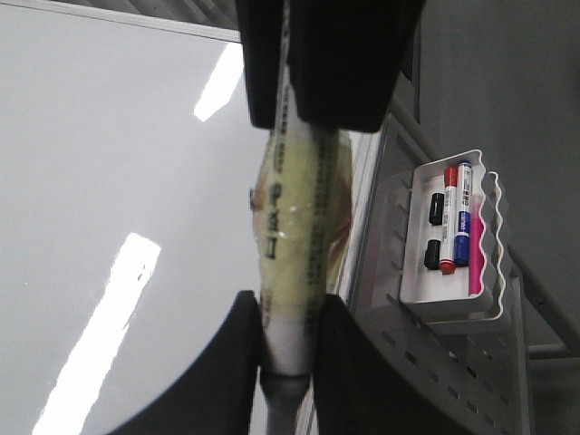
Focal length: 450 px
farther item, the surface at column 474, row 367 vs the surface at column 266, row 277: surface at column 474, row 367
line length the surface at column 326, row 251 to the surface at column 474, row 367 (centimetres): 53.4
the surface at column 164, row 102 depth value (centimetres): 44.9
